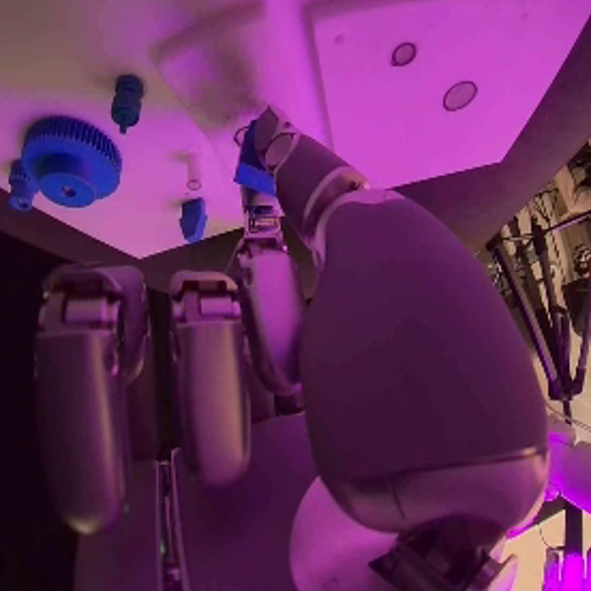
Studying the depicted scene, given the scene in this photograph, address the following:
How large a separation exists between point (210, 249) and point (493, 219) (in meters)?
0.41

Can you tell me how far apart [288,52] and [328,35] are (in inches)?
0.85

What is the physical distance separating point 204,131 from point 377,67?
0.303 feet

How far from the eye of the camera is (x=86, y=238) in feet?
0.81

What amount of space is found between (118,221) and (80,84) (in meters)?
0.14

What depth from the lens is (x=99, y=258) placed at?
0.971 ft

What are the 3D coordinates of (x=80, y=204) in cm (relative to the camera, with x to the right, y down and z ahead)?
(-13.6, -4.0, 14.8)

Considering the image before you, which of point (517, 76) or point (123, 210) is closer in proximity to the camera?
point (517, 76)

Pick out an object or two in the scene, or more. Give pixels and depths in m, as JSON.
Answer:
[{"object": "blue gear", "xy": [69, 159], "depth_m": 0.122}, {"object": "small blue peg", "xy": [127, 99], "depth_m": 0.104}]

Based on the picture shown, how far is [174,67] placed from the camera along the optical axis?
0.325ft

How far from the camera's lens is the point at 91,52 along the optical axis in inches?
3.43

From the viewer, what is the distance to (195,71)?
0.10m

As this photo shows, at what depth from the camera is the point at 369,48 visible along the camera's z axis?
0.333 ft

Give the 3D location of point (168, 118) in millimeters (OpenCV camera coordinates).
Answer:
(-70, -73, 133)

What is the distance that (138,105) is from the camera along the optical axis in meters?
0.11

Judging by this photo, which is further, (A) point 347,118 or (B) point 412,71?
(A) point 347,118

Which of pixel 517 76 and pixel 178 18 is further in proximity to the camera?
pixel 517 76

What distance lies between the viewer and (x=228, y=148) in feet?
0.50
